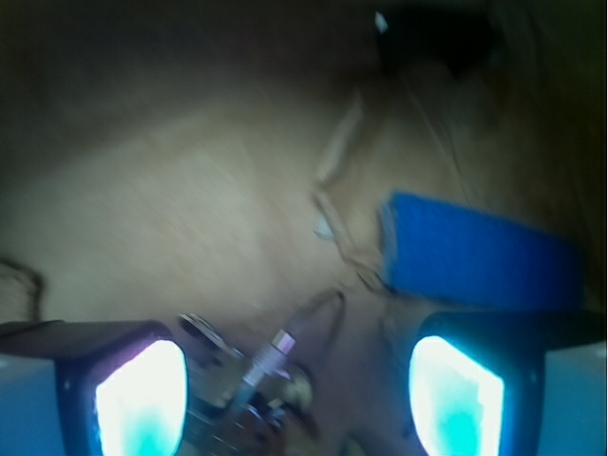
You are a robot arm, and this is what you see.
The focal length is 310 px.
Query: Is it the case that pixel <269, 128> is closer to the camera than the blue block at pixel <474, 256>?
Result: No.
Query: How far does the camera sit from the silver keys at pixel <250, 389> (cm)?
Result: Around 9.8 cm.
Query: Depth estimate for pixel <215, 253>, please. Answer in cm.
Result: Around 10.3 cm.
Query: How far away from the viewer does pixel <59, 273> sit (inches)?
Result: Around 3.7 in.
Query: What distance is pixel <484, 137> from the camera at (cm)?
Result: Around 10.7 cm.
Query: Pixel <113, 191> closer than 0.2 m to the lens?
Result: Yes.
